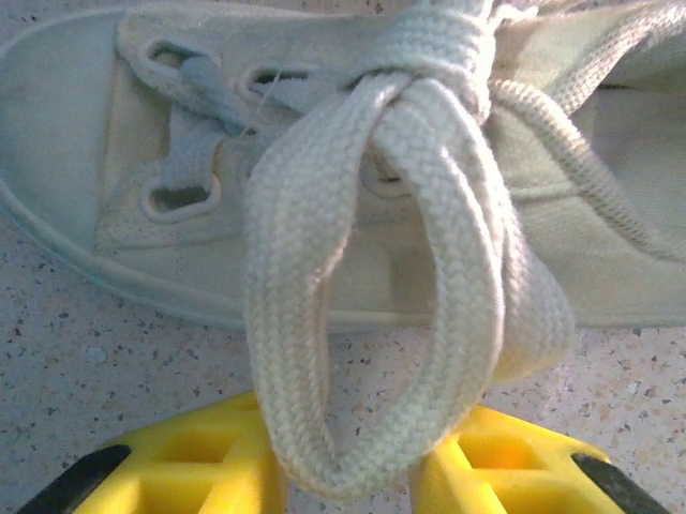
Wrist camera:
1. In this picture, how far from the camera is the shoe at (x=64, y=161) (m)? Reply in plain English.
The depth of the shoe at (x=64, y=161) is 0.109 m.
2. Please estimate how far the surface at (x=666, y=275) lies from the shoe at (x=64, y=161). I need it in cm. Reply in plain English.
A straight line from the surface at (x=666, y=275) to the shoe at (x=64, y=161) would be 13.9 cm long.
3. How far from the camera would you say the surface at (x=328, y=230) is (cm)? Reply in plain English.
From where the picture was taken, the surface at (x=328, y=230) is about 6.0 cm away.
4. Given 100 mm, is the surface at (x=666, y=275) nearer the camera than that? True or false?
True.
